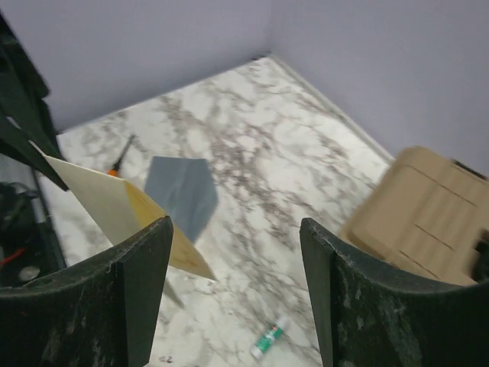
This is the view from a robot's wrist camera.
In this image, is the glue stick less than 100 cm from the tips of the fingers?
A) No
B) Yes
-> B
